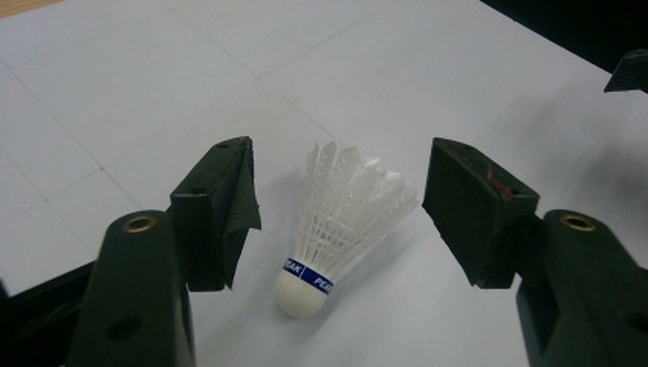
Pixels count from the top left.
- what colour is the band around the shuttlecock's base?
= the band is blue with white lettering.
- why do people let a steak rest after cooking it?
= resting helps the meat hold on to its juices when you cut it.
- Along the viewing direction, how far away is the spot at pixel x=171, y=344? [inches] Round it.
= 2
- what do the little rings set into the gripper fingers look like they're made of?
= brass-coloured metal
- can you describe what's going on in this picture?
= a shuttlecock is lying on a pale surface marked with thin lines. the two dark jaws of a gripper are open on either side of it. there's also something black in the top right corner.
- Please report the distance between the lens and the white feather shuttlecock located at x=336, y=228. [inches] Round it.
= 6
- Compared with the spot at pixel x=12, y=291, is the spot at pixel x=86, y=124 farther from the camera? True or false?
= True.
